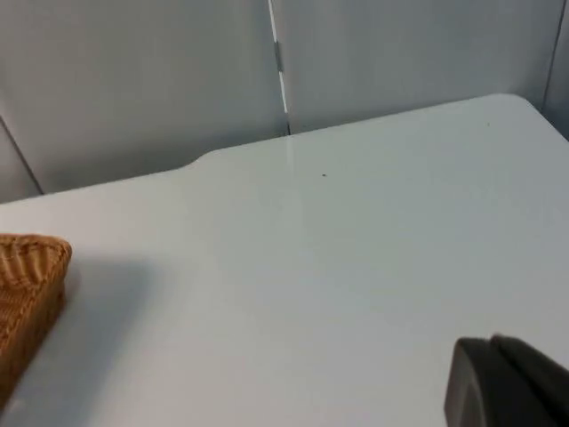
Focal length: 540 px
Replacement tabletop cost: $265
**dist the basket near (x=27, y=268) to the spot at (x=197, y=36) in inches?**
14.9

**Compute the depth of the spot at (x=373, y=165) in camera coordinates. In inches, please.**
30.5

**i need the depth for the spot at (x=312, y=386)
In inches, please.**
20.8

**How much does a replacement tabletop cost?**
It costs $265.

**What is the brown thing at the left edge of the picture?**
It is a brown woven basket, only partly in view.

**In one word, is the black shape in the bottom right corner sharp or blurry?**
Blurry

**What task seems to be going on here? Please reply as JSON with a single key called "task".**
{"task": "unclear; a gripper is over a mostly empty white table with a basket at one side"}

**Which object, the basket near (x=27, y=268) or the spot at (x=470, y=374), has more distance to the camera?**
basket near (x=27, y=268)

